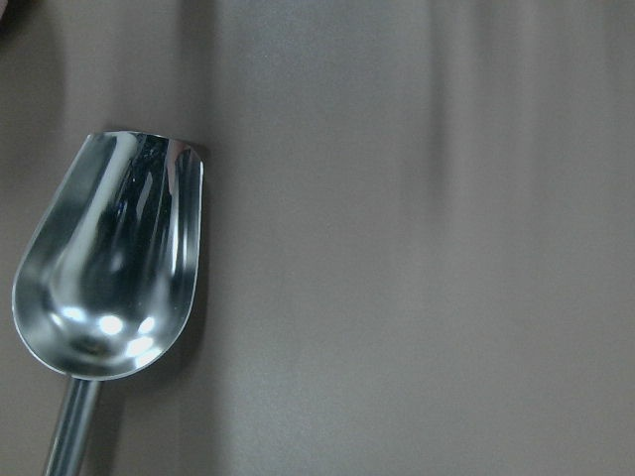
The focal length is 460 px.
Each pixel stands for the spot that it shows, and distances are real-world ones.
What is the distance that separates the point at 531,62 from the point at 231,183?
0.714ft

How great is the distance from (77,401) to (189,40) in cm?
22.6

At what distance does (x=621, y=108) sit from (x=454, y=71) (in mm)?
120

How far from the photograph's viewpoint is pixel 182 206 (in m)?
0.277

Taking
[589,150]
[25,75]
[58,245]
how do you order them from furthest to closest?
1. [589,150]
2. [25,75]
3. [58,245]

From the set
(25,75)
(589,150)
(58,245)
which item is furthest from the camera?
(589,150)

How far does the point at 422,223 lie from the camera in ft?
1.010

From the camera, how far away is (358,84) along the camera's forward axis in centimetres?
30.3

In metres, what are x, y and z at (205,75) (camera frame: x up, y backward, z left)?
(0.104, -0.296, 0.073)

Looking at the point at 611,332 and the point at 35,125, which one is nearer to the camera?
the point at 35,125

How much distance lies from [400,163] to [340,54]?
0.268ft

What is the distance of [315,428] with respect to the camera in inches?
12.06

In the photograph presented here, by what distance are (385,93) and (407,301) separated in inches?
5.50

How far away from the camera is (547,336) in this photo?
0.316 m

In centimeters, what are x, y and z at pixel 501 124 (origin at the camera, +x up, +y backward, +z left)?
(7.6, -31.0, -12.3)

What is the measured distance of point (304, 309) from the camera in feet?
0.998

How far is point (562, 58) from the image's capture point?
12.26 inches

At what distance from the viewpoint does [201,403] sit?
30.1 centimetres

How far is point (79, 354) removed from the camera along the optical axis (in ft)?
0.831

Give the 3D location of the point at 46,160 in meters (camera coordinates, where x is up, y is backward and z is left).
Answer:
(0.049, -0.291, 0.173)

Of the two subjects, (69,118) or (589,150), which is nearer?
(69,118)

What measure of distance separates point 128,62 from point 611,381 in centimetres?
39.1

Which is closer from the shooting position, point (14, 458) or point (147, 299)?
point (147, 299)
